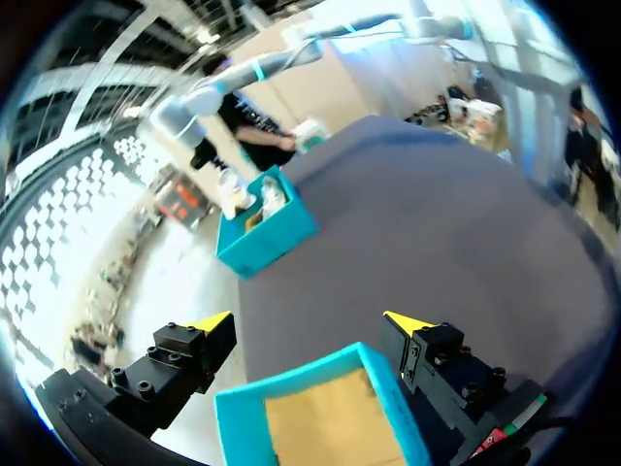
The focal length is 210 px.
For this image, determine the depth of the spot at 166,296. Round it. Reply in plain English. Judging by eye, the spot at 166,296 is 290 cm from the camera.
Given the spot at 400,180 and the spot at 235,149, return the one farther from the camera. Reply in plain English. Of the spot at 400,180 and the spot at 235,149, the one farther from the camera is the spot at 235,149.
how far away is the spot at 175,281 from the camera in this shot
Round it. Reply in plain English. The distance between the lens and the spot at 175,281 is 305 cm.
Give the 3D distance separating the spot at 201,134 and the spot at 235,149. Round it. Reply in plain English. The actual distance between the spot at 201,134 and the spot at 235,149 is close to 196 cm.
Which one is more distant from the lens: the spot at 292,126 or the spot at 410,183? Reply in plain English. As for the spot at 292,126 and the spot at 410,183, the farther away is the spot at 292,126.
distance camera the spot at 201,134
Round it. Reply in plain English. In camera coordinates, the spot at 201,134 has a depth of 53 cm.
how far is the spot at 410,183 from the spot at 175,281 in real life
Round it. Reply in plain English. Straight-line distance, the spot at 175,281 to the spot at 410,183: 379 cm.
